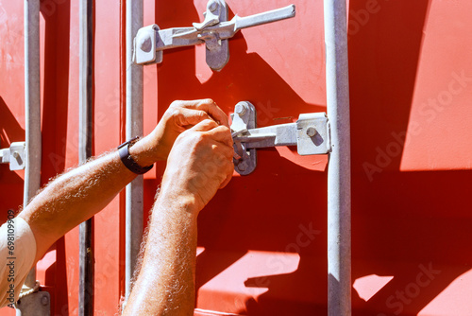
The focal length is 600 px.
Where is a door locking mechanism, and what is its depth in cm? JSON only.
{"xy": [276, 135], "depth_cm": 90.4}
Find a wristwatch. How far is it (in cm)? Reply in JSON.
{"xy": [130, 159], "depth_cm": 102.1}
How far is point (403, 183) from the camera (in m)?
0.87
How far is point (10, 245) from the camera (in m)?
1.03
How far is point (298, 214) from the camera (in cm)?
93.2
